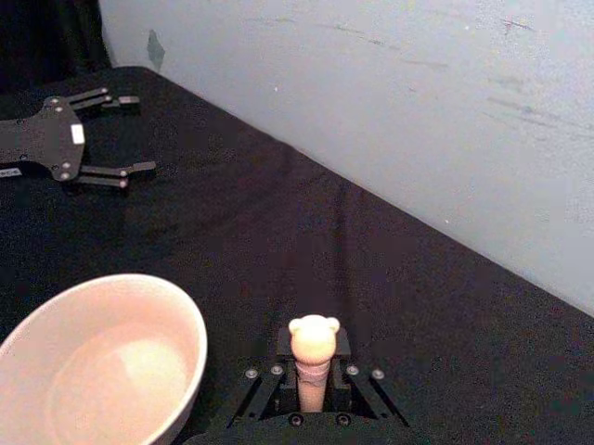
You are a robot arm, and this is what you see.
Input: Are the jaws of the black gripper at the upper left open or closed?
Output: Open
Input: Determine the distance from the ice cream toy @ (314, 360) to the spot at (554, 257). Tell me briefly.
Output: About 335 millimetres apart.
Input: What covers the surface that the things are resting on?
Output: A black cloth
Input: How far off is the ice cream toy @ (314, 360) from whoever took this picture? Tell me briefly.
Output: About 139 millimetres from the camera.
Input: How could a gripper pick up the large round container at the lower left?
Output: Pinch it by the rim
Input: What depth does the camera see the spot at (96, 40) at? Tell me briefly.
Output: About 810 millimetres from the camera.
